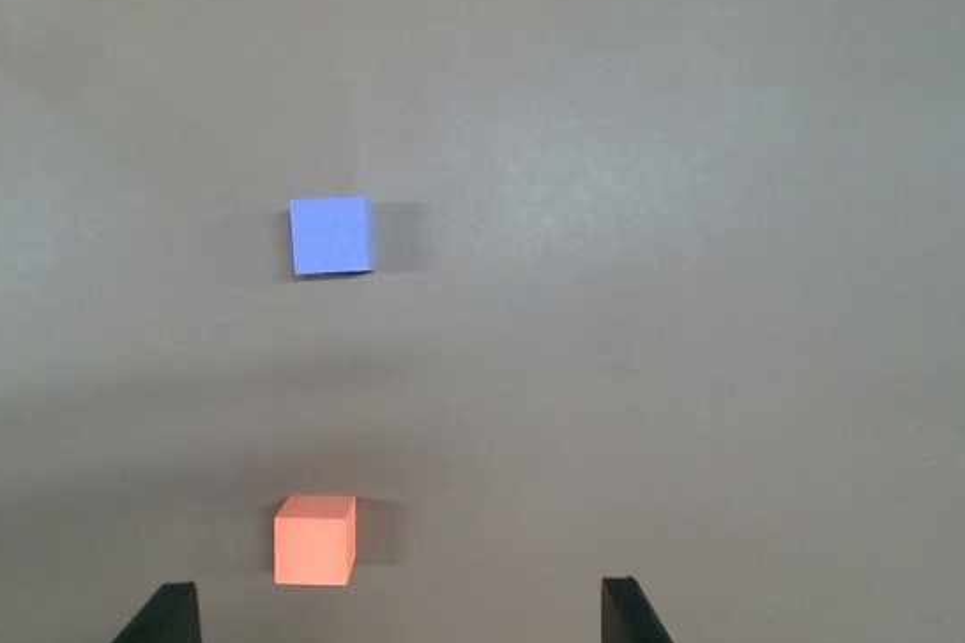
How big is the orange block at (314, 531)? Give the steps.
True size ≈ 7.6 cm
Edges: (312, 583), (316, 495)
Apparent size = √((316 − 312)² + (583 − 495)²) = 88 px
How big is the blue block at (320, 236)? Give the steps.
True size ≈ 6.2 cm
Edges: (291, 238), (369, 233)
Apparent size = √((369 − 291)² + (238 − 233)²) = 78 px
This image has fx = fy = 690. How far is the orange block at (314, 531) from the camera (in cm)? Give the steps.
Distance = focal length × true size ÷ apparent size = 690 × 7.6 ÷ 88 = 59.6 cm
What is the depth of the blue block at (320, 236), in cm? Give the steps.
Distance = focal length × true size ÷ apparent size = 690 × 6.2 ÷ 78 = 54.8 cm
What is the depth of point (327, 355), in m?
0.62
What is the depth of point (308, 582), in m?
0.58
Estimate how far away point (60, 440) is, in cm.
62.7
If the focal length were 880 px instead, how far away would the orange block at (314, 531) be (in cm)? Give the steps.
Distance = focal length × true size ÷ apparent size = 880 × 7.6 ÷ 88 = 76.0 cm
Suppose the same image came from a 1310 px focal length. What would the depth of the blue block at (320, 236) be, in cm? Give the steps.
Distance = focal length × true size ÷ apparent size = 1310 × 6.2 ÷ 78 = 104.1 cm
